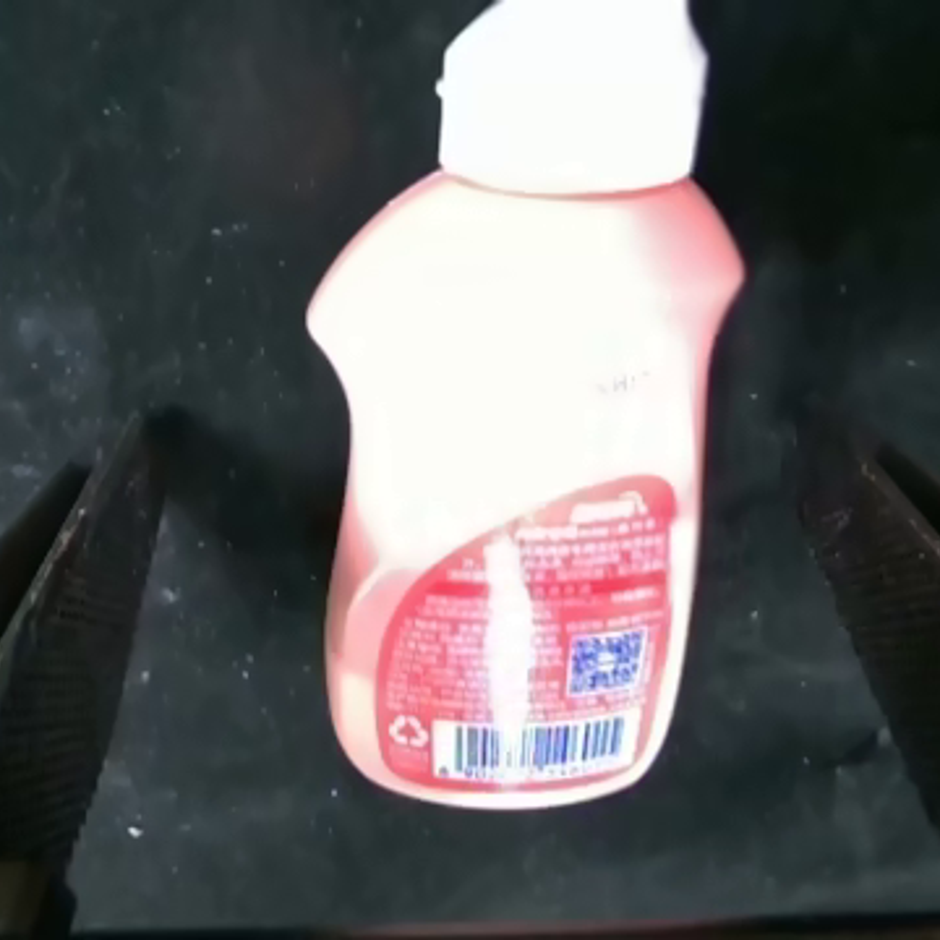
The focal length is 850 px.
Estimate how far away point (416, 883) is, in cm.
18.0
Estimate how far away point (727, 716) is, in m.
0.159
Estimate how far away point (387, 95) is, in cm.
10.5
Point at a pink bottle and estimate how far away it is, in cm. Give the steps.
Pixel: (513, 497)
Edge pixels: (348, 404), (706, 404)
Size in the image = 706 − 348 = 358 px
Real size ≈ 4.4 cm
Depth = focal length × real size ÷ size in the image = 850 × 4.4 ÷ 358 = 10.4 cm
